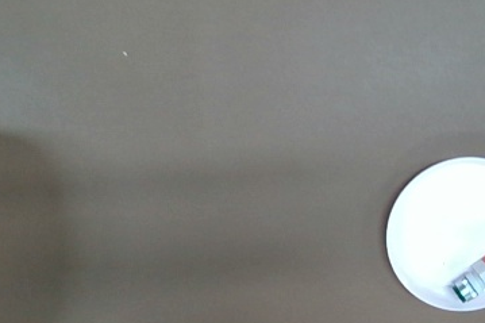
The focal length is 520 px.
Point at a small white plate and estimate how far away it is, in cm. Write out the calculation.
Pixel: (469, 207)
Edges: (465, 157), (465, 310)
Size in the image = 310 - 157 = 153 px
True size ≈ 18.1 cm
Depth = focal length * true size / size in the image = 520 * 18.1 / 153 = 61.5 cm
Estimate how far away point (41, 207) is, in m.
0.632
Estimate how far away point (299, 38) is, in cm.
58.1
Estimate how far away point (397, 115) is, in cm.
59.7
